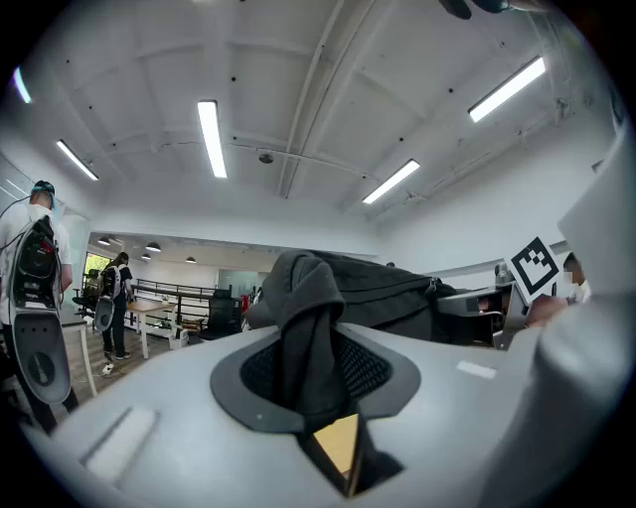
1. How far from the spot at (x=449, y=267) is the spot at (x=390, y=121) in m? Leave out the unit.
3.00
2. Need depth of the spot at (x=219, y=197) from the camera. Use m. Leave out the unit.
3.06
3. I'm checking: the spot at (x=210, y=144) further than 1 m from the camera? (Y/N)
Y
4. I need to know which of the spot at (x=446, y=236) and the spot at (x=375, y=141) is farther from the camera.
spot at (x=446, y=236)
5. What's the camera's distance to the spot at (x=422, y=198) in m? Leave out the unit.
3.13
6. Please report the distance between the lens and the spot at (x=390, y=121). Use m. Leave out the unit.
1.76
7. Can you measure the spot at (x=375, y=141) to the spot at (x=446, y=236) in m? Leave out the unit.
2.46
